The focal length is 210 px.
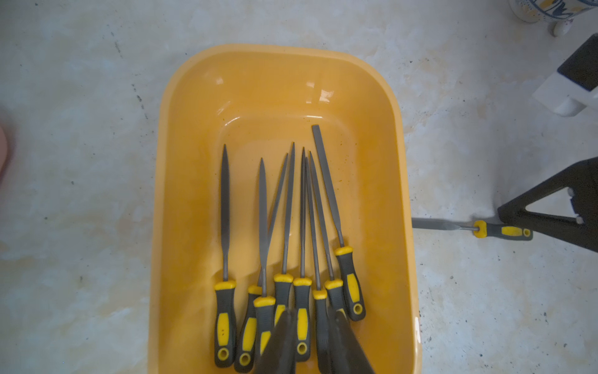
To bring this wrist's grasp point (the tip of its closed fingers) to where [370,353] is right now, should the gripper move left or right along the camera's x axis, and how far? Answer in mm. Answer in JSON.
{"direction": "right", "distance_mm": 51}

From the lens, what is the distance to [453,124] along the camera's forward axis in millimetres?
234

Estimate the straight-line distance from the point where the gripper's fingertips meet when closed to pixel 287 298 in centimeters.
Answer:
9.0

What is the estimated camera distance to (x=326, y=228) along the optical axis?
19.7cm

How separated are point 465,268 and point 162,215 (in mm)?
271

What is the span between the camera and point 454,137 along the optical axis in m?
0.23

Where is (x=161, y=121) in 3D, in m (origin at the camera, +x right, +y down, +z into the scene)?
(-0.089, -0.043, 0.130)

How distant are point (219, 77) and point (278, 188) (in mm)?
94

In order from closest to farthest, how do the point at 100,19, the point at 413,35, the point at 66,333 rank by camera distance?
1. the point at 66,333
2. the point at 100,19
3. the point at 413,35

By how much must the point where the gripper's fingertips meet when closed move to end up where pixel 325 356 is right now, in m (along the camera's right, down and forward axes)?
(0.016, 0.071, 0.074)

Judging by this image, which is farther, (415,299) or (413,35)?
(413,35)

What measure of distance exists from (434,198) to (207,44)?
27.3cm

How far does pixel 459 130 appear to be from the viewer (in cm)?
23.4

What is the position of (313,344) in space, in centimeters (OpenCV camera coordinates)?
(0.7, 11.8, 17.8)

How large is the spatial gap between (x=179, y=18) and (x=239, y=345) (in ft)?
0.94

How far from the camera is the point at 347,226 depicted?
7.83 inches

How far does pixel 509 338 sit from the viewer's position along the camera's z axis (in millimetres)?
212

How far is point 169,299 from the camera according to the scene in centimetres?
12.4

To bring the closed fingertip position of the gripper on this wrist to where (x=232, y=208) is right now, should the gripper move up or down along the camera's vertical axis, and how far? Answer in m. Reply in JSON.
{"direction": "up", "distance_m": 0.040}

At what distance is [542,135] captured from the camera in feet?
0.82

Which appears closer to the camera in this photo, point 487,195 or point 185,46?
point 185,46

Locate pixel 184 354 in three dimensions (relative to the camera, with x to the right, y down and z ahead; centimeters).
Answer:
(-7.8, 9.6, 13.5)

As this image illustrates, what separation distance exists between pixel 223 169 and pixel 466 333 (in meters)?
0.28

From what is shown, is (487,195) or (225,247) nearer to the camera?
(225,247)

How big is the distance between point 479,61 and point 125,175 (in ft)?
1.29

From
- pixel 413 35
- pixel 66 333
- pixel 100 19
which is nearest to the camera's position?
pixel 66 333

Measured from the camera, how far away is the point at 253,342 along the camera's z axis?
166mm
